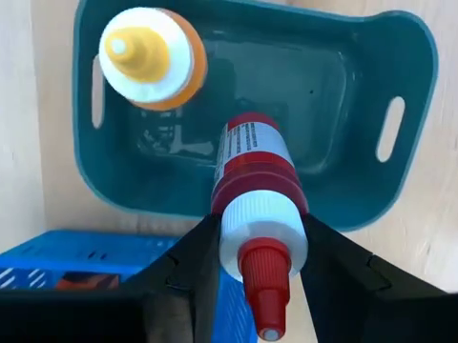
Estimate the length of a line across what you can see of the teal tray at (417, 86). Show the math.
True size ≈ 15.6 cm
Edge pixels: (72, 99), (422, 124)
Apparent size = √((422 - 72)² + (124 - 99)²) = 351 px
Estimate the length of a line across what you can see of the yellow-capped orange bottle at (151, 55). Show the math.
True size ≈ 3.5 cm
Edge pixels: (113, 18), (192, 96)
Apparent size = √((192 - 113)² + (96 - 18)²) = 111 px
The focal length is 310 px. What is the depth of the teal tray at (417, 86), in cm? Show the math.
Distance from the camera = focal length · true size / apparent size = 310 · 15.6 / 351 = 13.8 cm
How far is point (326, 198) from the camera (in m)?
0.177
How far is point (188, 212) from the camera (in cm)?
14.9
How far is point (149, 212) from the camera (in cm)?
14.5
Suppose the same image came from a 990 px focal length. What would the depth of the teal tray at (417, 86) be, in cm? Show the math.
Distance from the camera = focal length · true size / apparent size = 990 · 15.6 / 351 = 44.0 cm
